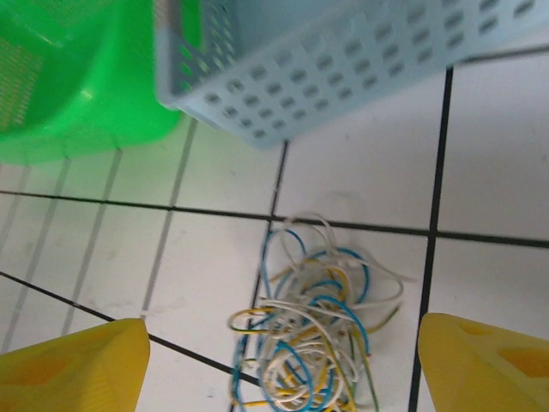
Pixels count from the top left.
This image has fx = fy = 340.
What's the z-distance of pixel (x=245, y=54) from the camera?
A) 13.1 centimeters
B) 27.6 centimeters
B) 27.6 centimeters
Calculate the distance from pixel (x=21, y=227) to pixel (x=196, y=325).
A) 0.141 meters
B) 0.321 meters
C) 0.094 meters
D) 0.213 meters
B) 0.321 meters
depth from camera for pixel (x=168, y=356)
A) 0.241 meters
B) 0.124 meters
A) 0.241 meters
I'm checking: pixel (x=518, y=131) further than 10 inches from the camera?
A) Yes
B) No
B) No
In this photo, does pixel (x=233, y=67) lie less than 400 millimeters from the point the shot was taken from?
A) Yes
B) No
A) Yes
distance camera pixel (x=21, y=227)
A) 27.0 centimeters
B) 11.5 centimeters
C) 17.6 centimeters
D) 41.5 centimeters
D) 41.5 centimeters
